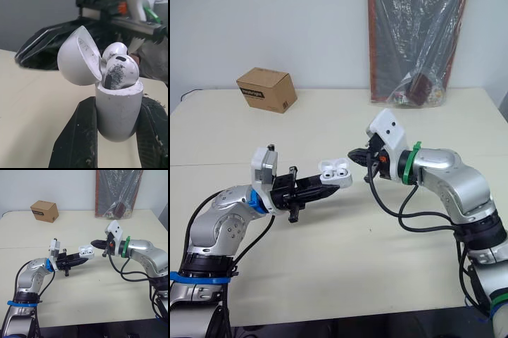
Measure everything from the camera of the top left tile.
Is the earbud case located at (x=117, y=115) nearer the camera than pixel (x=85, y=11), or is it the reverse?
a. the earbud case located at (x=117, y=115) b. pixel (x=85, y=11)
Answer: a. the earbud case located at (x=117, y=115)
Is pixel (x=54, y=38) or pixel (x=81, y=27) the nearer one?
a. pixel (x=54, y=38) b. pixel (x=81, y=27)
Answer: b. pixel (x=81, y=27)
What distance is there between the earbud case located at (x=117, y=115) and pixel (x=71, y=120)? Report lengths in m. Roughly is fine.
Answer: 0.02 metres.
